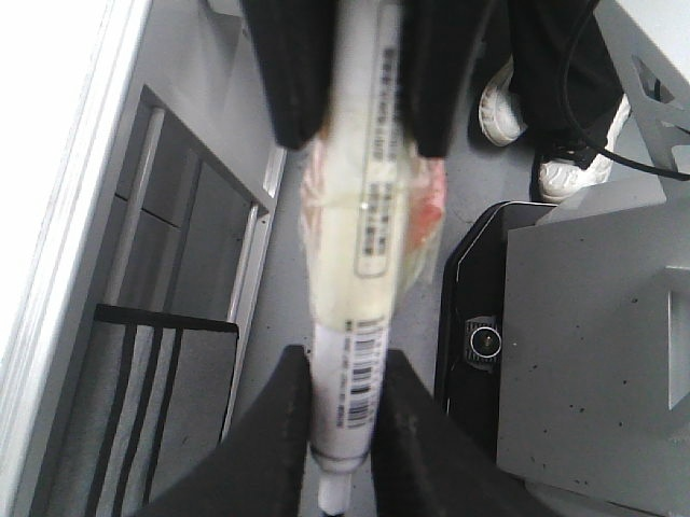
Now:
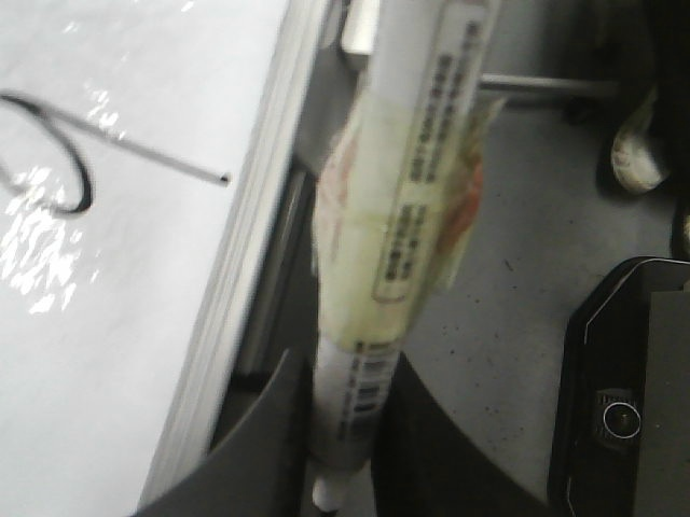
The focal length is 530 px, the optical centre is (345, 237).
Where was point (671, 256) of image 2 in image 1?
[529, 200]
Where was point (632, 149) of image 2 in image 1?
[495, 104]
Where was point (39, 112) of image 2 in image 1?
out of view
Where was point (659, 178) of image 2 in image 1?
[518, 130]
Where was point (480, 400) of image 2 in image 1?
hidden
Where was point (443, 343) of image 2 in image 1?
hidden
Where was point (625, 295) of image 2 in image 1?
[489, 235]
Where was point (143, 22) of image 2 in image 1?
out of view
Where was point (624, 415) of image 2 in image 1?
[488, 337]
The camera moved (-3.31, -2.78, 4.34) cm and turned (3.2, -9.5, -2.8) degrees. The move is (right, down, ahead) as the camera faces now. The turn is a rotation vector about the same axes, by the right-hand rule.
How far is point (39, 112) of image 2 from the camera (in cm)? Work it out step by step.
Match in image 1: out of view, so can't triangulate
Depth by eye ≈ 19.3 cm
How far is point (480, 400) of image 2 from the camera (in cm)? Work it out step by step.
Match in image 1: hidden, so can't triangulate
Depth by eye ≈ 97.9 cm
